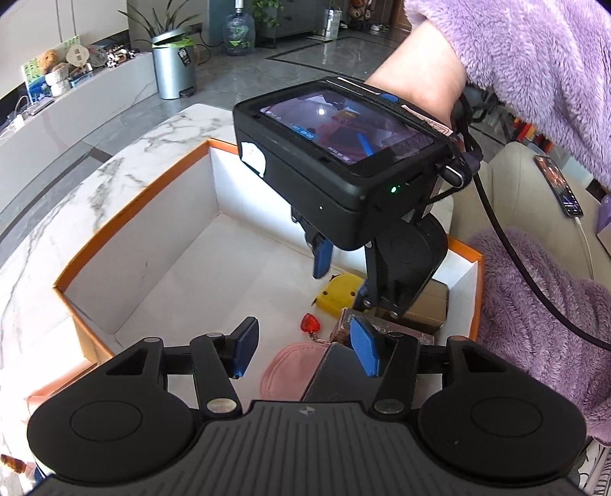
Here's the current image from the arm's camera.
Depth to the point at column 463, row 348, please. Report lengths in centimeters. Roughly 8.2 centimeters from the viewpoint.
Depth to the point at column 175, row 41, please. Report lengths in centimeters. Roughly 110.4 centimeters from the viewpoint.
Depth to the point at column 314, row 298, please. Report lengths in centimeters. Roughly 29.0 centimeters from the viewpoint.
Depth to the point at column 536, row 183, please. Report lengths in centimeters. Roughly 49.2 centimeters from the viewpoint.
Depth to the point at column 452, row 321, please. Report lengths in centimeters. Roughly 22.0 centimeters from the viewpoint.
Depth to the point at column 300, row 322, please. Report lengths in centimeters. Roughly 27.3 centimeters from the viewpoint.
